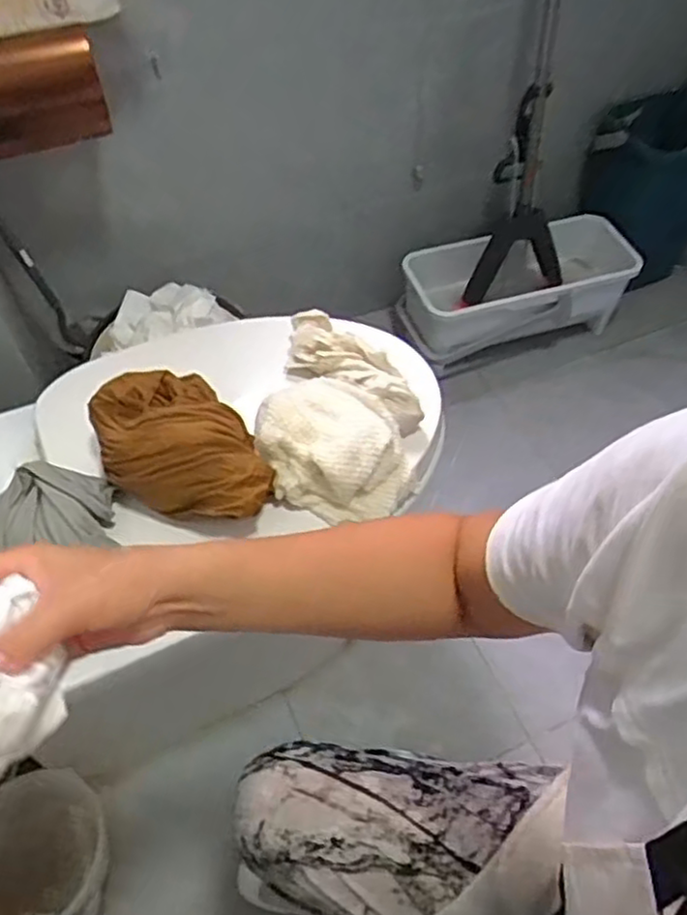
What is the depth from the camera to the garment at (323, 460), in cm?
74.7
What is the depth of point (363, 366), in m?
0.78
